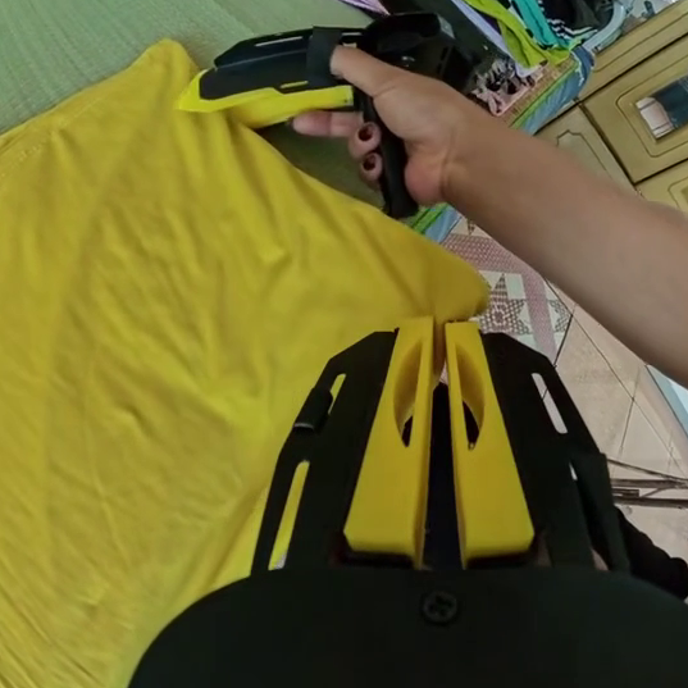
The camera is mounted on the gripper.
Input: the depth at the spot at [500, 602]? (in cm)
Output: 4.4 cm
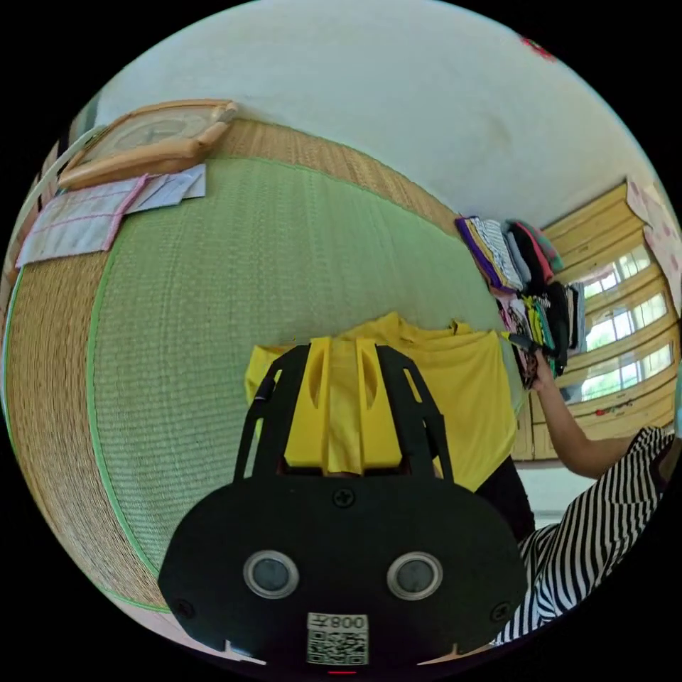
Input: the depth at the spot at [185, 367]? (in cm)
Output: 18.5 cm
